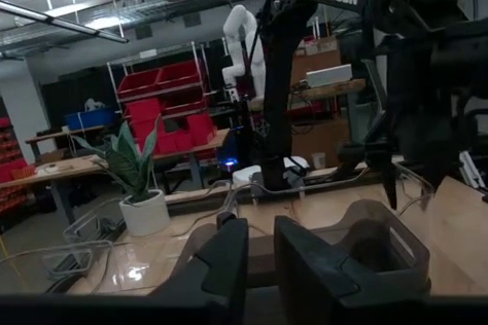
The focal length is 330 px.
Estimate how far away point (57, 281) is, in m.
0.59
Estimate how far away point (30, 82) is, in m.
4.76
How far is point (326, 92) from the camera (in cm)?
226.7
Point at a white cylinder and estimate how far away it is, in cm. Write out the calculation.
Position in the image: (145, 214)
Edges: (125, 220), (166, 207)
Size in the image = sqrt((166 - 125)**2 + (220 - 207)**2) = 43 px
True size ~ 9.4 cm
Depth = focal length * true size / size in the image = 330 * 9.4 / 43 = 72.1 cm
